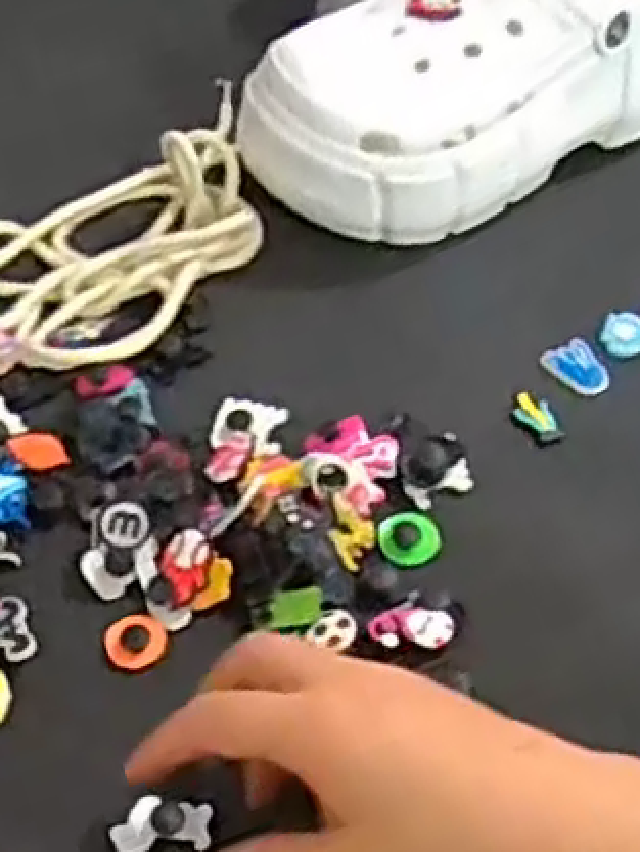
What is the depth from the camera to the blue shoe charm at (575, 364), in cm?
53.7
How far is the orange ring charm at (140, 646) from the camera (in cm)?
45.5
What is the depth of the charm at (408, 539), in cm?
48.4
